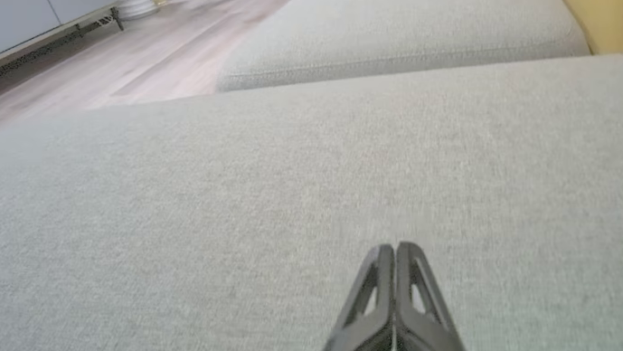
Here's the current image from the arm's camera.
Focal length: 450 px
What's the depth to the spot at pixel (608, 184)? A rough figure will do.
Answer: 210 millimetres
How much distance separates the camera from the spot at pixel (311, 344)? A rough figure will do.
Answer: 185 millimetres
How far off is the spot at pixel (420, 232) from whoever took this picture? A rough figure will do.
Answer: 219 millimetres
